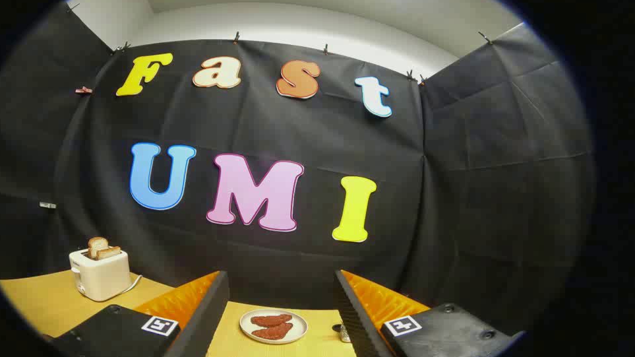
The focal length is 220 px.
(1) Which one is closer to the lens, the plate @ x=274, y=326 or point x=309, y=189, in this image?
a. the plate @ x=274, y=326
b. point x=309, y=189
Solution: a
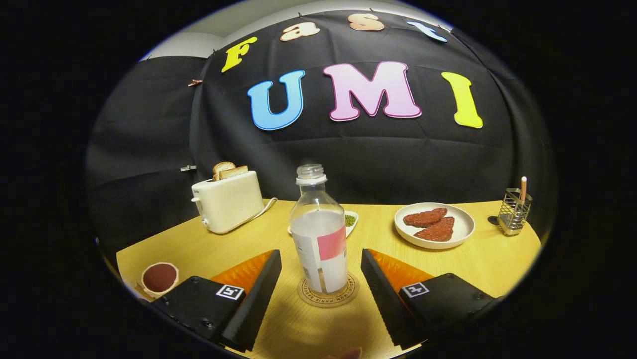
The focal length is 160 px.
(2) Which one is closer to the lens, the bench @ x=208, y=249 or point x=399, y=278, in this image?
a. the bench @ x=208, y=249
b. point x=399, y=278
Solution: b
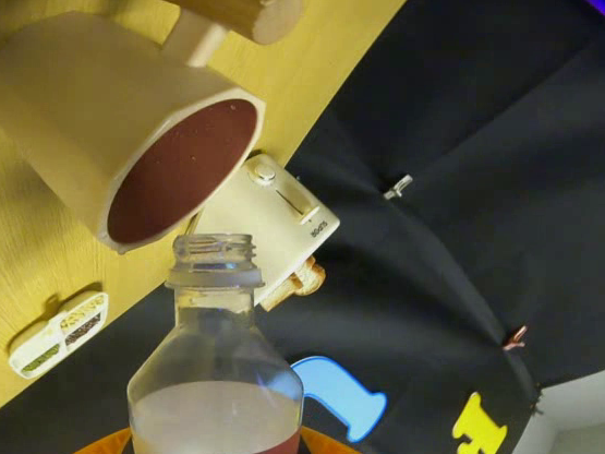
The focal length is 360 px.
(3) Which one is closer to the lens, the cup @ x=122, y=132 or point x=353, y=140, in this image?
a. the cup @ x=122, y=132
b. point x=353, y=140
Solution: a
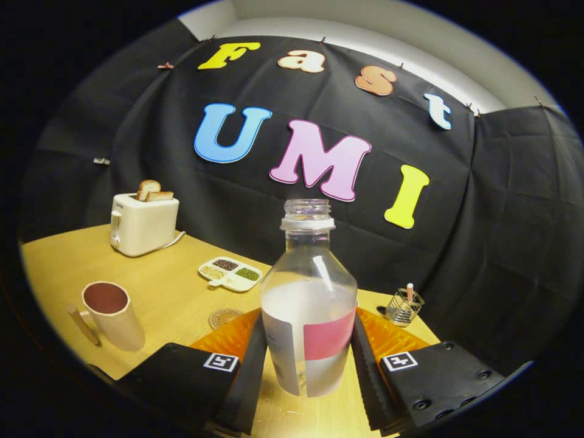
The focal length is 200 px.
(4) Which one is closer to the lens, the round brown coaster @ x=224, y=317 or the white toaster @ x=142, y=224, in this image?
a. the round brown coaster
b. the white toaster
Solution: a
